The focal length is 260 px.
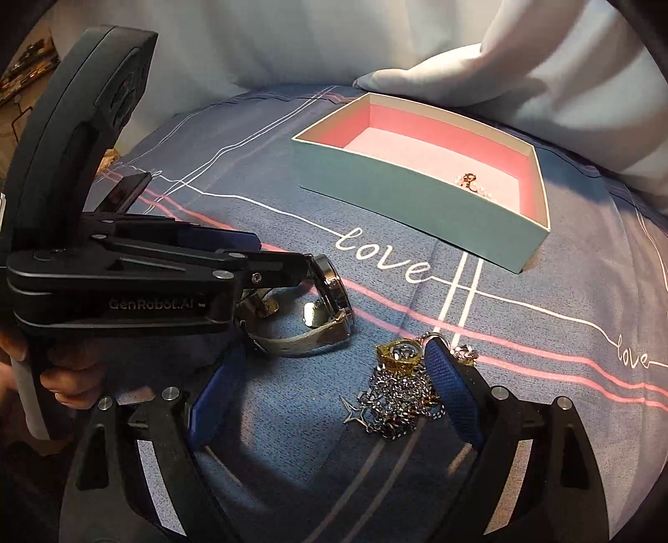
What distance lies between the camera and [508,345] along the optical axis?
0.407 ft

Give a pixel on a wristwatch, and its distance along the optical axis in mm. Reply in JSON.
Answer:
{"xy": [329, 301], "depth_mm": 127}

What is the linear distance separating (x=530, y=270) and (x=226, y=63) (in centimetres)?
70.1

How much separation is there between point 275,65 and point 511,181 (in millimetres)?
516

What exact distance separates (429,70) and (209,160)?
1.023ft

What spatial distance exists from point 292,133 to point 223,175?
114mm

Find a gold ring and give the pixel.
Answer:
(398,353)

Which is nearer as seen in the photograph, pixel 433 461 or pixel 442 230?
pixel 433 461

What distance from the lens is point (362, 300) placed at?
15.2 centimetres

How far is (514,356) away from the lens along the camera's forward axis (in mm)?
119

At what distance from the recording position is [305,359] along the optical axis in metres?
0.130

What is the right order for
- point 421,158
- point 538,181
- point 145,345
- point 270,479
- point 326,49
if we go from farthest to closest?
point 326,49, point 421,158, point 538,181, point 145,345, point 270,479

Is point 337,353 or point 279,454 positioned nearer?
point 279,454

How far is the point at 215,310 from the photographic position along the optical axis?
0.072 meters

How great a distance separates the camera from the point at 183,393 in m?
0.069

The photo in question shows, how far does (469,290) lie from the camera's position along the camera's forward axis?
5.98 inches

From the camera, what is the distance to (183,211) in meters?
0.224

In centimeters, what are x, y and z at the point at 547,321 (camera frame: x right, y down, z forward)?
(14.4, 3.5, 12.5)

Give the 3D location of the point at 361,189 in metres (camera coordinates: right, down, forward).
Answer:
(0.022, -0.061, 0.186)
